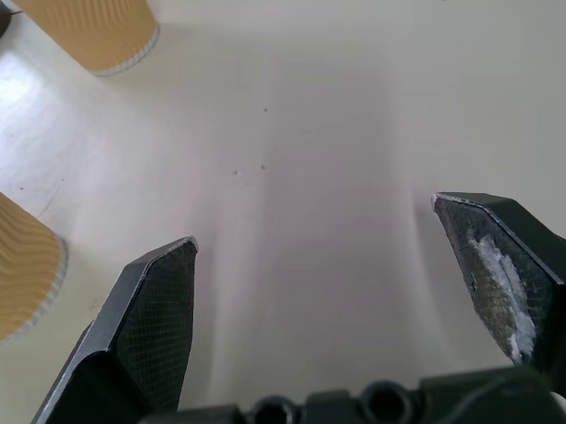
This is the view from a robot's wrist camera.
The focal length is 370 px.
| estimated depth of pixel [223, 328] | 0.110 m |
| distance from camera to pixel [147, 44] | 0.194 m |
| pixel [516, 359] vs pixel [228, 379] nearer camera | Pixel [516, 359] |
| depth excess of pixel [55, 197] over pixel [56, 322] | 0.026 m |
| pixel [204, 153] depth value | 0.150 m |
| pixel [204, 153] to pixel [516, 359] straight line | 0.123 m |
